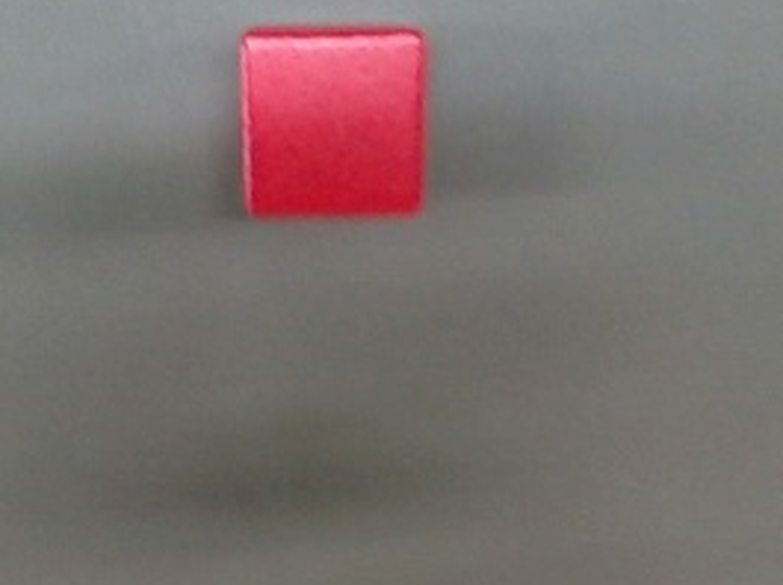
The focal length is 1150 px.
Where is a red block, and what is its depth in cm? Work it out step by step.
Pixel: (326, 93)
Opposite edges: (332, 31), (332, 217)
Span in the image = 217 − 31 = 186 px
True span ≈ 4.9 cm
Distance = focal length × true span ÷ span in the image = 1150 × 4.9 ÷ 186 = 30.3 cm
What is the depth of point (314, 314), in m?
0.377
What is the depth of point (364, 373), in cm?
38.5
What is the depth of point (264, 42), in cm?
30.1
